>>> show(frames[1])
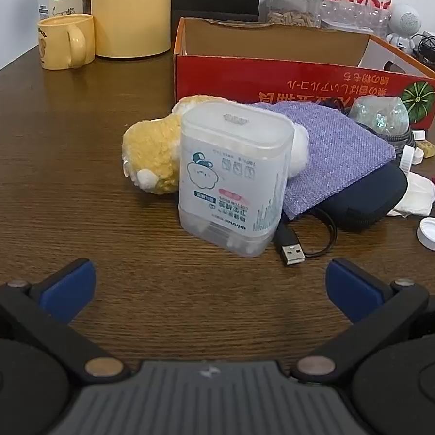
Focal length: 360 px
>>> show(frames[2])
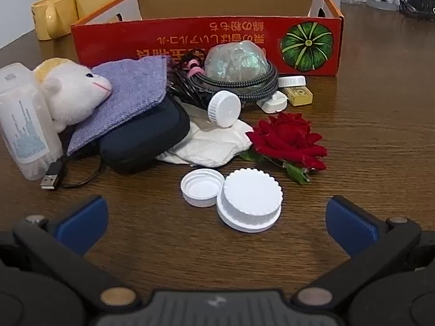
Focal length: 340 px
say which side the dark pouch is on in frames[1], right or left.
right
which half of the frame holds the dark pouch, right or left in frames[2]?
left
